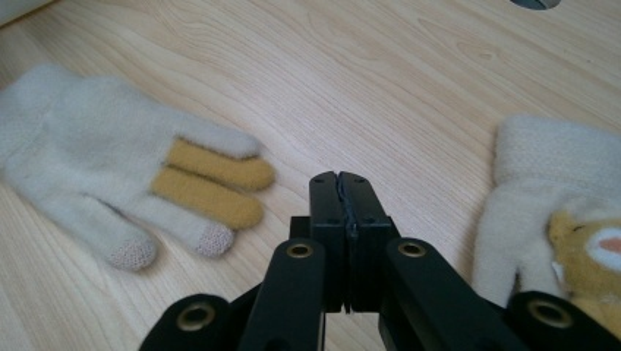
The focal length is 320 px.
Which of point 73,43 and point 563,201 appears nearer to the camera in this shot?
point 563,201

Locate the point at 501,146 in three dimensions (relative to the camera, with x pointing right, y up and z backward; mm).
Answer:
(124, 19, -203)

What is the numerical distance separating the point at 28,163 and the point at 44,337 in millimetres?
102

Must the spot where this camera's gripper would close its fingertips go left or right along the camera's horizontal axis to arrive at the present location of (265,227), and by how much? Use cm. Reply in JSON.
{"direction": "left", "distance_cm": 3.4}

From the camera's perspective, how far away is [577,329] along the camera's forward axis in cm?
5.2

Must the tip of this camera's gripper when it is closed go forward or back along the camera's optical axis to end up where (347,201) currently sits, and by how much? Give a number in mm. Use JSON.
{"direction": "back", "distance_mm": 21}

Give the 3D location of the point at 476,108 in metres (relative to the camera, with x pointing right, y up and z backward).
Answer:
(0.117, 0.047, -0.222)

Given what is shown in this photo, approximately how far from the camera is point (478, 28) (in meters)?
0.258

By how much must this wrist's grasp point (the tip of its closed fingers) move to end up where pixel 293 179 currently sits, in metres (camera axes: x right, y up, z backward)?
(-0.019, 0.007, -0.085)

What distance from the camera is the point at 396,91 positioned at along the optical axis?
22.9cm

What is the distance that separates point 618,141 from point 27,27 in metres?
0.439

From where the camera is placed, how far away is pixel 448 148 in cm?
20.7

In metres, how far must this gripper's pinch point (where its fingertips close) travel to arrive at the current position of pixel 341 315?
0.080

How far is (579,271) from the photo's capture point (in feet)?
0.492

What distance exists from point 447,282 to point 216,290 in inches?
5.39

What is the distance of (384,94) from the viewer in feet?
0.747

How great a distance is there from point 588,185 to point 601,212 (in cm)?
1.7

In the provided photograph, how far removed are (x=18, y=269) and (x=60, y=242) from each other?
0.023 metres

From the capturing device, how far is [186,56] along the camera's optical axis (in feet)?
0.803

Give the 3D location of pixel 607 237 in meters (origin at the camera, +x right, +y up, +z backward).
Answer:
(0.141, -0.029, -0.149)

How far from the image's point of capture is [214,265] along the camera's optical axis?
0.569 ft

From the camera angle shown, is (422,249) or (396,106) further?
(396,106)

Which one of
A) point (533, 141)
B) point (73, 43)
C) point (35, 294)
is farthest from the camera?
point (73, 43)

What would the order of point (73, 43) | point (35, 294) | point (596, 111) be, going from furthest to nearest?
point (73, 43), point (596, 111), point (35, 294)

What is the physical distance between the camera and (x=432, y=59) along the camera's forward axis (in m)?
0.243

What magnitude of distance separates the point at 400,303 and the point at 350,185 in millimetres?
44
